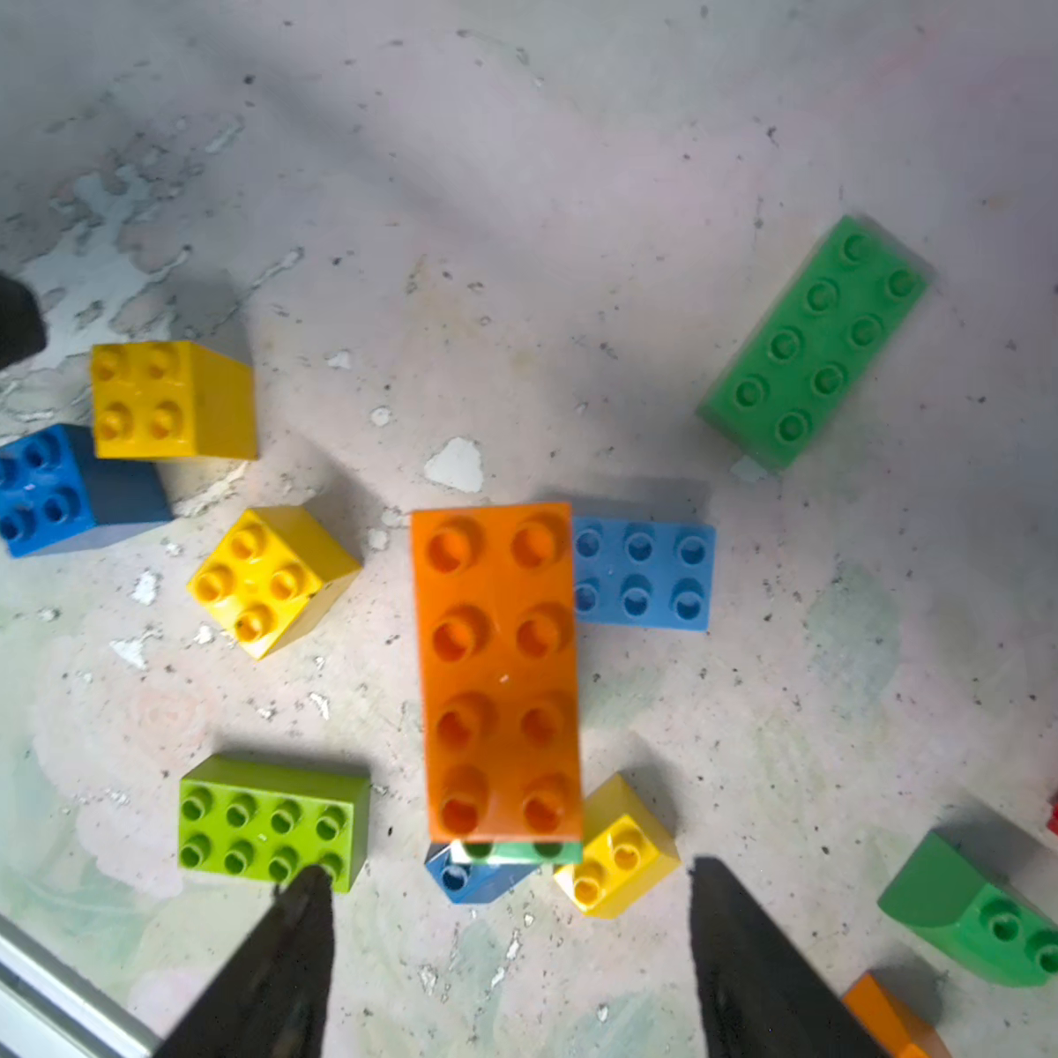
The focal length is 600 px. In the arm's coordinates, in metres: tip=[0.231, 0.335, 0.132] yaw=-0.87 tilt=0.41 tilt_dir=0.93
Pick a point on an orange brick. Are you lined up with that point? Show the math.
Orange brick: at (490, 556)
Spot straight below the gripper: (510, 821)
Offset right in the picture: about -0.004 m
Offset up in the picture: about 0.048 m
Picture right, in the arm's axes = (cos(yaw), sin(yaw)) = (cos(-0.87), sin(-0.87)) = (0.645, -0.764)
Picture up, in the arm's axes = (-sin(yaw), cos(yaw)) = (0.764, 0.645)
Move = offset right * picture right + offset up * picture up = -0.004 * (0.645, -0.764) + 0.048 * (0.764, 0.645) = (0.034, 0.034) m
Goal = tip + move = (0.231, 0.335) + (0.034, 0.034) = (0.265, 0.369) m
Length of the move = sqrt(0.034^2 + 0.034^2) = 0.048 m
Lined up (within 0.02 m)? 0.048 >= 0.02, so no
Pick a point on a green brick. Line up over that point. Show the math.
Green brick: at (801, 361)
Spot straight below the gripper: (510, 821)
Offset right in the picture: about 0.083 m
Offset up in the picture: about 0.098 m
Picture right, in the arm's axes = (cos(yaw), sin(yaw)) = (cos(-0.87), sin(-0.87)) = (0.645, -0.764)
Picture up, in the arm's axes = (-sin(yaw), cos(yaw)) = (0.764, 0.645)
Move = offset right * picture right + offset up * picture up = 0.083 * (0.645, -0.764) + 0.098 * (0.764, 0.645) = (0.128, 0.000) m
Goal = tip + move = (0.231, 0.335) + (0.128, 0.000) = (0.359, 0.335) m
Length of the move = sqrt(0.128^2 + 0.000^2) = 0.128 m
Lined up to begin with (within 0.02 m)? 0.128 >= 0.02, so no
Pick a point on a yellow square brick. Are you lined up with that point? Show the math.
Yellow square brick: at (173, 394)
Spot straight below the gripper: (510, 821)
Offset right in the picture: about -0.108 m
Offset up in the picture: about 0.087 m
Picture right, in the arm's axes = (cos(yaw), sin(yaw)) = (cos(-0.87), sin(-0.87)) = (0.645, -0.764)
Picture up, in the arm's axes = (-sin(yaw), cos(yaw)) = (0.764, 0.645)
Move = offset right * picture right + offset up * picture up = -0.108 * (0.645, -0.764) + 0.087 * (0.764, 0.645) = (-0.003, 0.139) m
Goal = tip + move = (0.231, 0.335) + (-0.003, 0.139) = (0.228, 0.474) m
Length of the move = sqrt((-0.003)^2 + 0.139^2) = 0.139 m
Lined up (within 0.02 m)? 0.139 >= 0.02, so no
